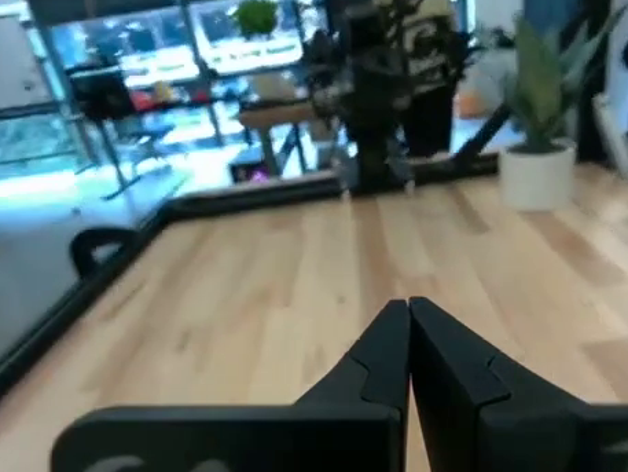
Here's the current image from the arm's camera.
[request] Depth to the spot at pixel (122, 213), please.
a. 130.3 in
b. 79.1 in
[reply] a
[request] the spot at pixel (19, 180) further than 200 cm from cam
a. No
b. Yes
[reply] b
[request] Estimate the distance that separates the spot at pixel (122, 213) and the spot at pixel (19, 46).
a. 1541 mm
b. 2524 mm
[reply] a
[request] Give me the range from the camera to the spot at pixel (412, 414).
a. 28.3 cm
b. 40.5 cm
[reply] a
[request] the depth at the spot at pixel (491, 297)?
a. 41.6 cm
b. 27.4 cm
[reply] a
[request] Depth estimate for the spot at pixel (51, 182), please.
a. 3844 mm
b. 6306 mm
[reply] a
